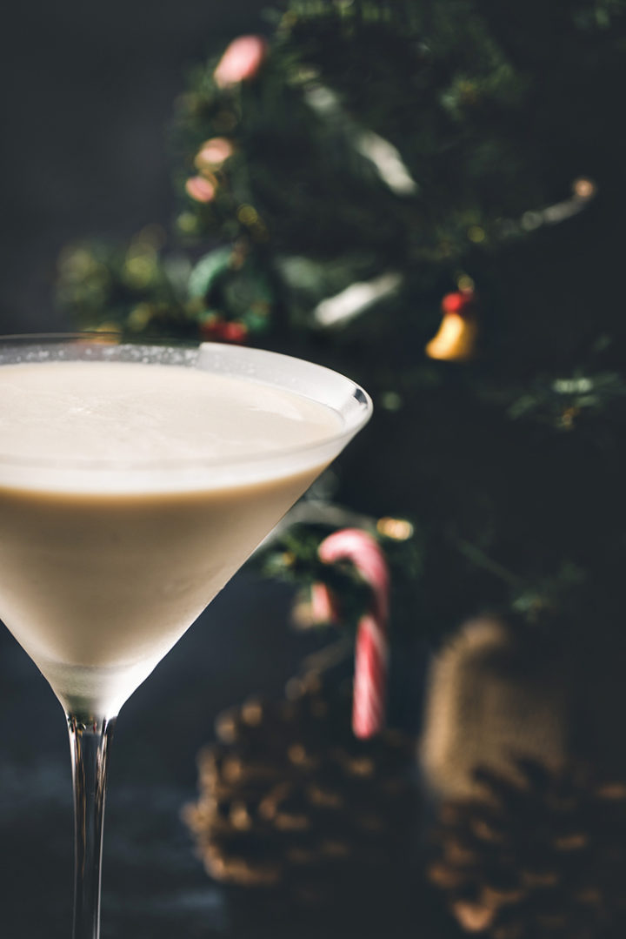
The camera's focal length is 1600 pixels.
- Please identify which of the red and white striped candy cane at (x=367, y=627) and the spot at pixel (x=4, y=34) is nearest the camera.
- the red and white striped candy cane at (x=367, y=627)
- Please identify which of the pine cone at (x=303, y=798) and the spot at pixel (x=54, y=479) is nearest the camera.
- the spot at pixel (x=54, y=479)
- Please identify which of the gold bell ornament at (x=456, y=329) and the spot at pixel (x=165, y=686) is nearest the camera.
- the gold bell ornament at (x=456, y=329)
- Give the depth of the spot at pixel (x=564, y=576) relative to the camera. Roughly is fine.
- 19 in
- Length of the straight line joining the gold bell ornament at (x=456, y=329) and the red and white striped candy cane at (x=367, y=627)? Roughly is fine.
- 4 in
